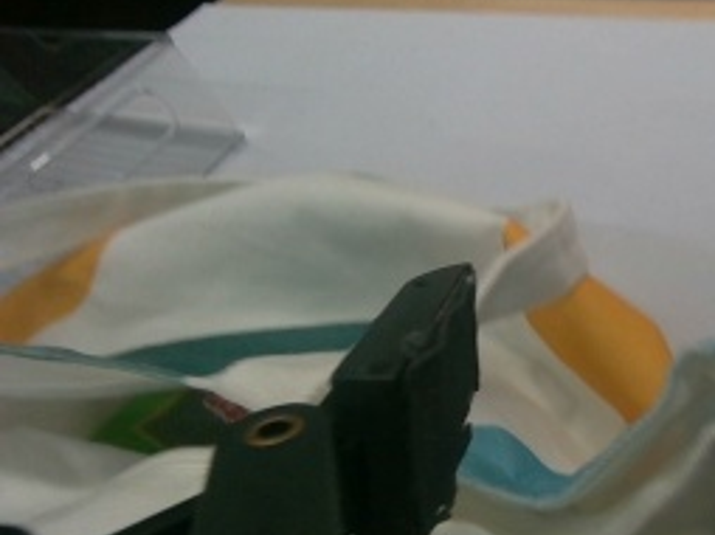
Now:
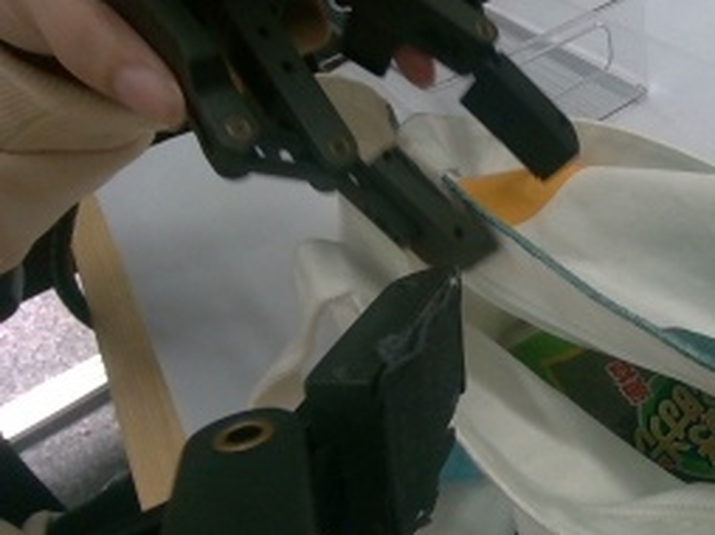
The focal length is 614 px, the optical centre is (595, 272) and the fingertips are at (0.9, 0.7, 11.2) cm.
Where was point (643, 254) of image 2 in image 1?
[202, 286]
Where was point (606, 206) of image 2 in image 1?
[150, 258]
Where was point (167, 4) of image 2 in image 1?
out of view
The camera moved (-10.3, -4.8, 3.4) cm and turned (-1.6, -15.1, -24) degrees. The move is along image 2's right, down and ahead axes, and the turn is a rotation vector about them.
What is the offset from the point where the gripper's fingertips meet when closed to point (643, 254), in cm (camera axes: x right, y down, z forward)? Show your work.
Same point in image 1: (202, 286)
Lens distortion: small
With the camera's turn undone = (202, 286) rotated by (1.6, 15.1, 24) degrees = (424, 157)
Disparity in x = 424 - 643 = -219 px
Pixels from centre = 424 - 595 = -171 px
Depth = (focal length * move right - pixels from centre * move ahead) / disparity = (614 * (-10.3) - (-171) * 3.4) / (-219) = (-6324.2 - (-581.4)) / (-219) = -5742.8 / (-219) = 26.2 cm
Right of the camera = (x - centre x) * depth / focal length = (643 - 595) * 26.2 / 614 = 2.0 cm
Down from the camera = (y - centre y) * depth / focal length = (254 - 272) * 26.2 / 614 = -0.8 cm
Offset = (right, down, depth) - fingertips = (2.0, -0.8, 26.2) - (0.9, 0.7, 11.2) = (1.1, -1.5, 15.0) cm
Between the fingers? no
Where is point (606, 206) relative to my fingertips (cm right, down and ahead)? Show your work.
Same point in image 1: (150, 258)
Lens distortion: small
With the camera's turn undone = (150, 258) rotated by (1.6, 15.1, 24) degrees = (396, 118)
Disparity in x = 396 - 606 = -210 px
Pixels from centre = 396 - 595 = -199 px
Depth = (focal length * move right - pixels from centre * move ahead) / disparity = (614 * (-10.3) - (-199) * 3.4) / (-210) = (-6324.2 - (-676.6)) / (-210) = -5647.6 / (-210) = 26.9 cm
Right of the camera = (x - centre x) * depth / focal length = (606 - 595) * 26.9 / 614 = 0.5 cm
Down from the camera = (y - centre y) * depth / focal length = (206 - 272) * 26.9 / 614 = -2.9 cm
Offset = (right, down, depth) - fingertips = (0.5, -2.9, 26.9) - (0.9, 0.7, 11.2) = (-0.4, -3.6, 15.7) cm
Between the fingers? no
